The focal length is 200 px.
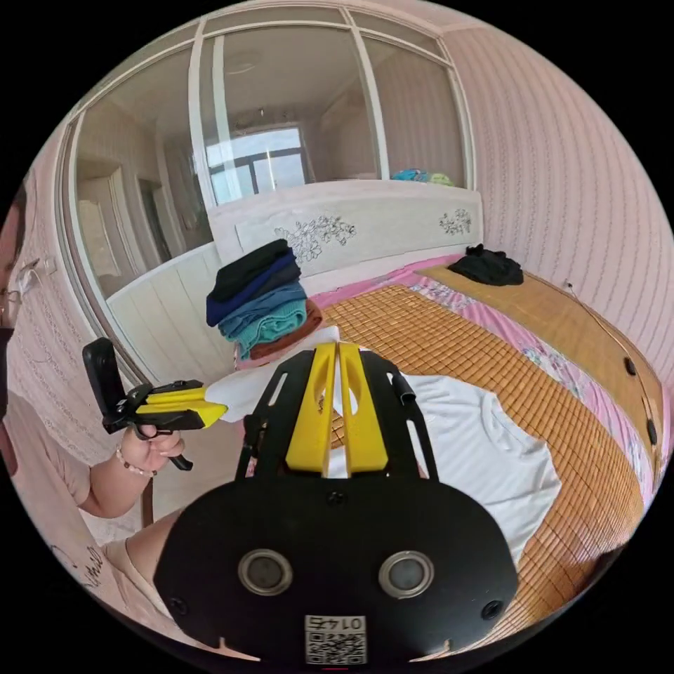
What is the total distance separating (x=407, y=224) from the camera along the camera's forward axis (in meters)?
1.002

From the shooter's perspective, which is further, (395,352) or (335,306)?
(335,306)

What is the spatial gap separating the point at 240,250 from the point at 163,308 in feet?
1.834

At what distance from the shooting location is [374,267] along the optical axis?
3.500 ft

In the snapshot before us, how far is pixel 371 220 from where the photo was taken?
0.929 meters

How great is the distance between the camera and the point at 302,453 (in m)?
0.061

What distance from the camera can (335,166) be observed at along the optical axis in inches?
33.23

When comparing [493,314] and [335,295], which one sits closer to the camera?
[493,314]

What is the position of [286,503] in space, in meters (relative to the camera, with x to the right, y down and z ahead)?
(-0.014, 0.042, 0.042)

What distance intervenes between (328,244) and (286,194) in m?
0.317

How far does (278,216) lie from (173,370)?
1105mm

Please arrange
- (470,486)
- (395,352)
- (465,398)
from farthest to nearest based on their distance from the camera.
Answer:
1. (395,352)
2. (465,398)
3. (470,486)

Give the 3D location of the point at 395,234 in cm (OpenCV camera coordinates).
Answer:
(32.5, -62.6, 101.1)

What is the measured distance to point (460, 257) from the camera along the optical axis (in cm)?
121.0

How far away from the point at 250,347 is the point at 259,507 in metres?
0.636

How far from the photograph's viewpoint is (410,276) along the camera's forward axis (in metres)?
1.063

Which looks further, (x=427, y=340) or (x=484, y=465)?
(x=427, y=340)

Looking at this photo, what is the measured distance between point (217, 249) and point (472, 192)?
1.725 meters

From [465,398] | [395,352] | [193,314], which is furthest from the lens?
[193,314]

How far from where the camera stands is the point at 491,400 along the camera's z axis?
1.379ft

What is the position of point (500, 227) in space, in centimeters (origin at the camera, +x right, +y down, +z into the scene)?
(125.8, -90.7, 107.6)

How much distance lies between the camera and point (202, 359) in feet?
3.485
